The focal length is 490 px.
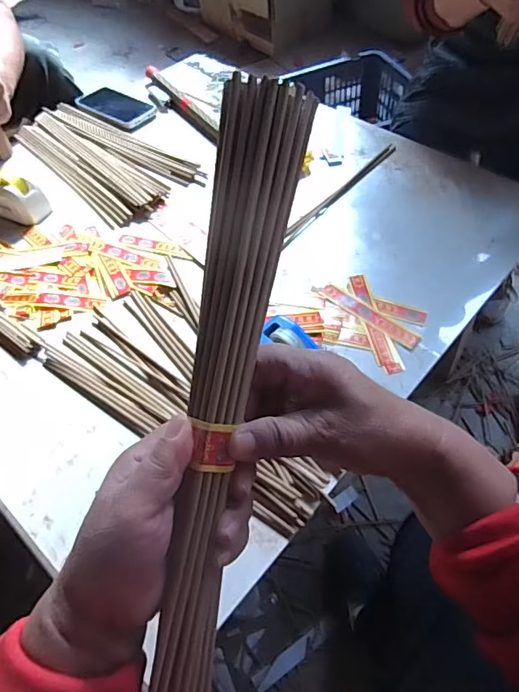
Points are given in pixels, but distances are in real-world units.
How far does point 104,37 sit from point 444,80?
170.9 centimetres

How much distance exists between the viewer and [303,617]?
0.800 m

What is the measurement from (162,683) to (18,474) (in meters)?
0.323

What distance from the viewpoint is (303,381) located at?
0.266 m

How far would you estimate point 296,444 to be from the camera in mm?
260

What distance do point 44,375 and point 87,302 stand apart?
10.9 cm

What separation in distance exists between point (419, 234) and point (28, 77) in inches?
32.43

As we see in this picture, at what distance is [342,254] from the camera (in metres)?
0.667

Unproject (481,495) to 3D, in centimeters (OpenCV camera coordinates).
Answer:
(12.1, 8.1, 26.7)

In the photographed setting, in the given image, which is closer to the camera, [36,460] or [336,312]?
[36,460]

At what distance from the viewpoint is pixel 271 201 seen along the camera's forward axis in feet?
0.822

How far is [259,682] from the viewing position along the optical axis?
76.0 centimetres

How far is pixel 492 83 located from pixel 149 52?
153.7 cm

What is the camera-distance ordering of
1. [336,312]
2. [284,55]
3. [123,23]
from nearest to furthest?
[336,312] < [284,55] < [123,23]

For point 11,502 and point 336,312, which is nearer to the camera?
point 11,502

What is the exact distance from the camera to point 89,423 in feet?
1.802

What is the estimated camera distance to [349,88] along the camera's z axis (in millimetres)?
1362

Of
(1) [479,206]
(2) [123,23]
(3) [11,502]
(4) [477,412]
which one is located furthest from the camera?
(2) [123,23]

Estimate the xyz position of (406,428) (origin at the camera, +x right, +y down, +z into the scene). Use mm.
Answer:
(79, 44, 266)

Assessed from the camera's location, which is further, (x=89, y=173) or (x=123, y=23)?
(x=123, y=23)

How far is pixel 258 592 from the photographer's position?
2.675ft

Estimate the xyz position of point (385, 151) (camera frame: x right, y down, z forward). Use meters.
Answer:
(0.208, -0.323, 0.802)

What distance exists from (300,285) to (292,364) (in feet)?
1.255
